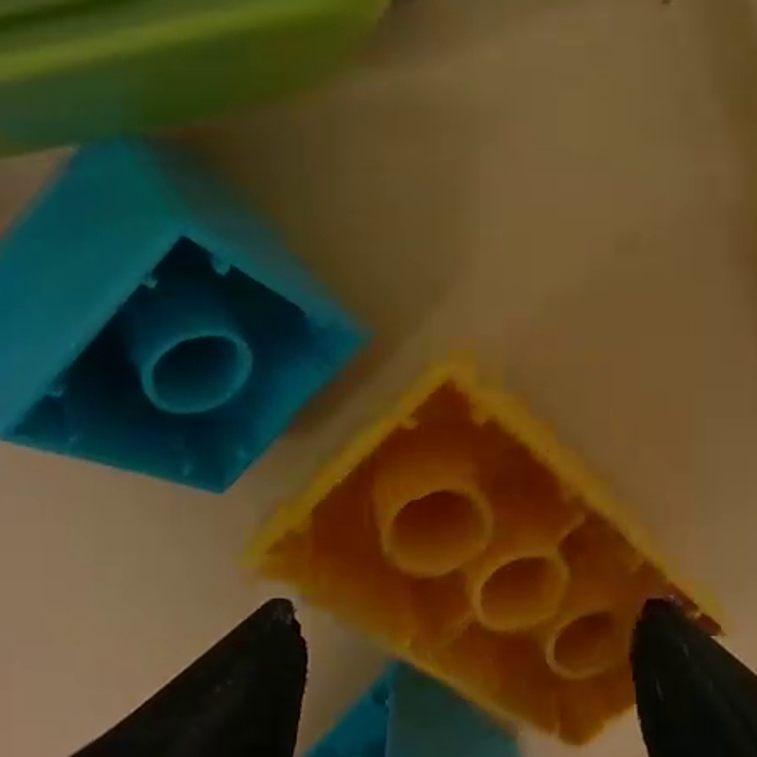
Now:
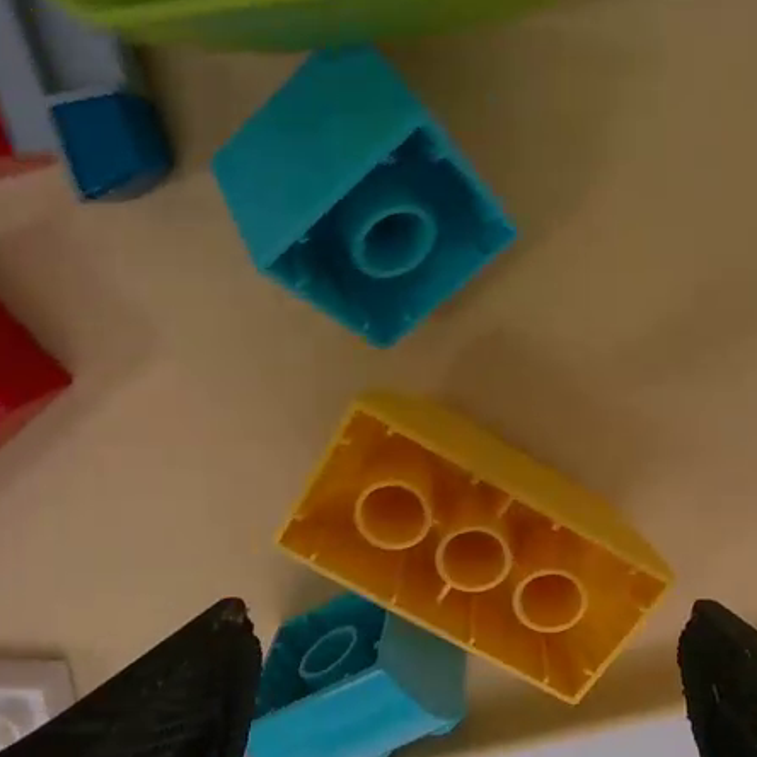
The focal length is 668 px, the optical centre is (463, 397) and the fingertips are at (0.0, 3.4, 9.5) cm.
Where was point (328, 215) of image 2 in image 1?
[82, 359]
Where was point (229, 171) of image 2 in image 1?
out of view
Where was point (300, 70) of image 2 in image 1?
[60, 174]
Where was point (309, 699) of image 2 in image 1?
out of view
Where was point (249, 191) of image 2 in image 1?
out of view
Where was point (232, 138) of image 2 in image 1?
out of view
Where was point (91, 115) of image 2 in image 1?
out of view
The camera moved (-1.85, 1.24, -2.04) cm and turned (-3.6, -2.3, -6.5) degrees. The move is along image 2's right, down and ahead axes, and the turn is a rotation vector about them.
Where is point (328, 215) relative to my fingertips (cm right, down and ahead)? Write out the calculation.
In image 1: (82, 359)
Lens distortion: small
With the camera's turn undone = (82, 359) rotated by (3.6, 2.3, 6.5) degrees = (123, 277)
Parallax in x = 123 - 328 = -205 px
Pixels from centre = 123 - 463 = -340 px
Depth = (focal length * move right - pixels from centre * move ahead) / parallax = (668 * (-1.85) - (-340) * (-2.04)) / (-205) = (-1235.8 - 693.6) / (-205) = -1929.4 / (-205) = 9.4 cm
Right of the camera = (x - centre x) * depth / focal length = (328 - 463) * 9.4 / 668 = -1.9 cm
Down from the camera = (y - centre y) * depth / focal length = (215 - 397) * 9.4 / 668 = -2.6 cm
Offset = (right, down, depth) - fingertips = (-1.9, -2.6, 9.4) - (0.0, 3.4, 9.5) = (-1.9, -6.0, -0.1) cm
Between the fingers? no
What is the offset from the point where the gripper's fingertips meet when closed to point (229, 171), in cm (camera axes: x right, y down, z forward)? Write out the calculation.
In image 1: out of view, so can't triangulate
Depth by eye ~ 10.5 cm
Right of the camera = (x - centre x) * depth / focal length = (229 - 463) * 10.5 / 668 = -3.7 cm
Down from the camera = (y - centre y) * depth / focal length = (171 - 397) * 10.5 / 668 = -3.6 cm
Offset = (right, down, depth) - fingertips = (-3.7, -3.6, 10.5) - (0.0, 3.4, 9.5) = (-3.7, -7.0, 1.0) cm
Between the fingers? no
